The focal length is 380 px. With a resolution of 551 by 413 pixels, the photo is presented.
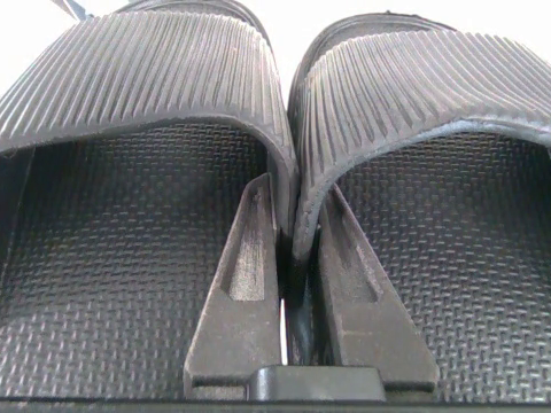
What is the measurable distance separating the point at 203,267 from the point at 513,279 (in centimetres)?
10.8

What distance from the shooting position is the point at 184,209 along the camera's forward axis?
13.9cm

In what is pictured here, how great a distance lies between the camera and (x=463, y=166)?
0.502 ft

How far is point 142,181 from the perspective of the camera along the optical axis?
142mm

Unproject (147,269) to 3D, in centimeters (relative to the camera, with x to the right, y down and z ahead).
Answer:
(-4.4, 2.2, 12.8)

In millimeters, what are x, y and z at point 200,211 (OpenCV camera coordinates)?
(-28, 2, 139)

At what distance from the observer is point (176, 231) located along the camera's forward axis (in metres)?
0.135

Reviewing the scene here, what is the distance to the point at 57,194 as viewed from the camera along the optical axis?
13.7 centimetres

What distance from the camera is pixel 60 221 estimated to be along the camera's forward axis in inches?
5.21

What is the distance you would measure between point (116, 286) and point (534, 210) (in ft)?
0.514

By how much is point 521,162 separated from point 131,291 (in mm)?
157

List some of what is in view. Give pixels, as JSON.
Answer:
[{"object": "black slippers", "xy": [127, 92]}]

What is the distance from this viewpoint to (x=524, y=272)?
0.134 meters

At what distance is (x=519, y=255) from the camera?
13.8cm

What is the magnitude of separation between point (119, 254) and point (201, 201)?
0.112 feet
